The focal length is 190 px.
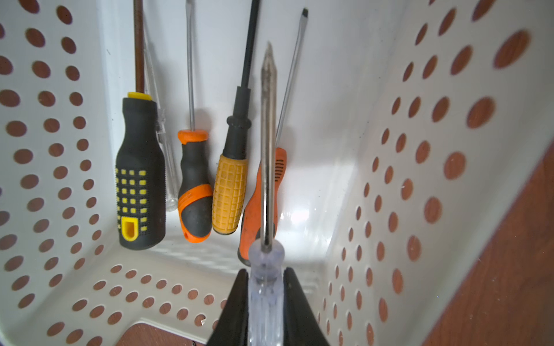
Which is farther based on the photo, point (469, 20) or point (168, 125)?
point (168, 125)

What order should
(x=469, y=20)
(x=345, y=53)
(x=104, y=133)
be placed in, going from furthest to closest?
(x=104, y=133)
(x=345, y=53)
(x=469, y=20)

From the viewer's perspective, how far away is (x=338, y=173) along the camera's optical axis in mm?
137

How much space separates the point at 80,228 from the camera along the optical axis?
0.460ft

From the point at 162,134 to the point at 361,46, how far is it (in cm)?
14.4

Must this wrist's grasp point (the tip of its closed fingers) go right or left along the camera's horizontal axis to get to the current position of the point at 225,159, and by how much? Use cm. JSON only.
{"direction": "left", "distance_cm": 2.7}

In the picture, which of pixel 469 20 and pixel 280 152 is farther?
pixel 280 152

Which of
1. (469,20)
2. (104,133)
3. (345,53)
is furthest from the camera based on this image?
(104,133)

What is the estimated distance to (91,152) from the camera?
139 mm

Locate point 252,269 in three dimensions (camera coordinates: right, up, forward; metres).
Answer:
(-0.006, -0.039, 0.081)

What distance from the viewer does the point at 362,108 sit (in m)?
0.123

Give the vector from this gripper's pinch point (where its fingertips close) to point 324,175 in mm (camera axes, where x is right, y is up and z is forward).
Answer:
(42, 46, 45)

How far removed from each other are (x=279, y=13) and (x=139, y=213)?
5.68 inches

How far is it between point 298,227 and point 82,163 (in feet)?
0.528

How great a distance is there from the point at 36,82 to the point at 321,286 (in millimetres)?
224

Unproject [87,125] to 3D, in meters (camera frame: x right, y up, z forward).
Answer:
(-0.123, 0.028, 0.133)

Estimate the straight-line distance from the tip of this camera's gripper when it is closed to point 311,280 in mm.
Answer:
92

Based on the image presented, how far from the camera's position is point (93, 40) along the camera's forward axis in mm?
127

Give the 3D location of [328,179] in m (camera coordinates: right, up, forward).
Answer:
(0.044, -0.007, 0.139)

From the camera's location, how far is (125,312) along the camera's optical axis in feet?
0.480

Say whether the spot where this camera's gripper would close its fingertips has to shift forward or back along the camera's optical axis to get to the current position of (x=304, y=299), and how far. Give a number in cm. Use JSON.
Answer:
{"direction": "back", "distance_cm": 2.2}

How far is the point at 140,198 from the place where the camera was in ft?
0.406

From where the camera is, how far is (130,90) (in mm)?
143

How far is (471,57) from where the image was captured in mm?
61

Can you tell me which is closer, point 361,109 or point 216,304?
point 361,109

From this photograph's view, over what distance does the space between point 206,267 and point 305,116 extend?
154 mm

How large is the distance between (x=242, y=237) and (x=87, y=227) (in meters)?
0.116
